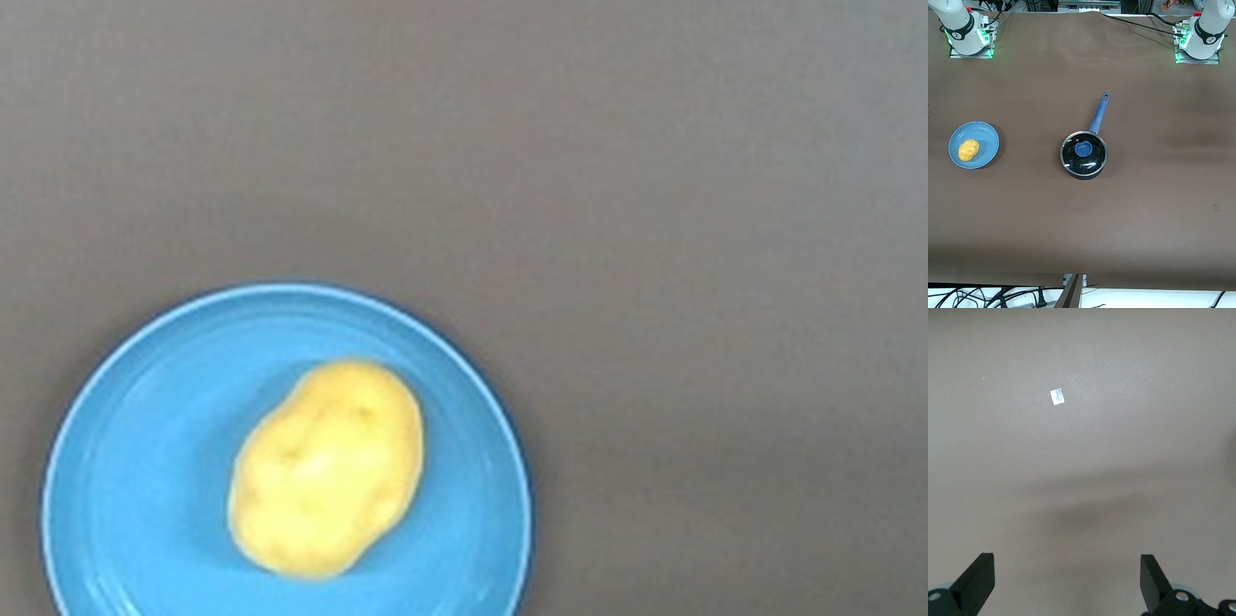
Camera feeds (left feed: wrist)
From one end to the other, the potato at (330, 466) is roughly 9.3 cm.
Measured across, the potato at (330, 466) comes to 6.5 cm.
